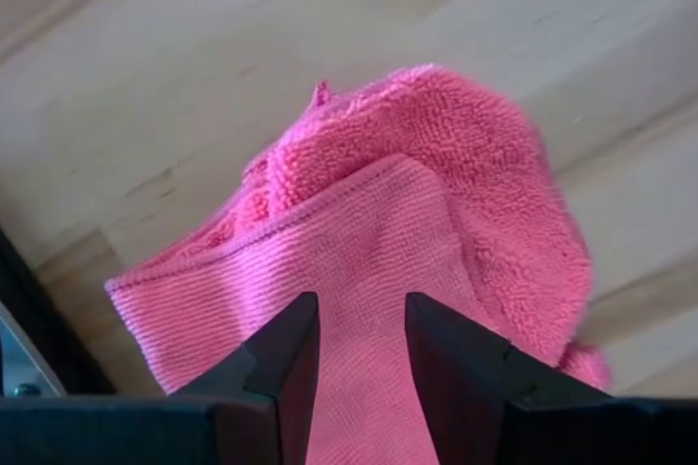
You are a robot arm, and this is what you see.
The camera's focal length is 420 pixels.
Q: How far is the pink towel at (397, 200) from my fingertips? Roughly is fine.
A: 2 inches
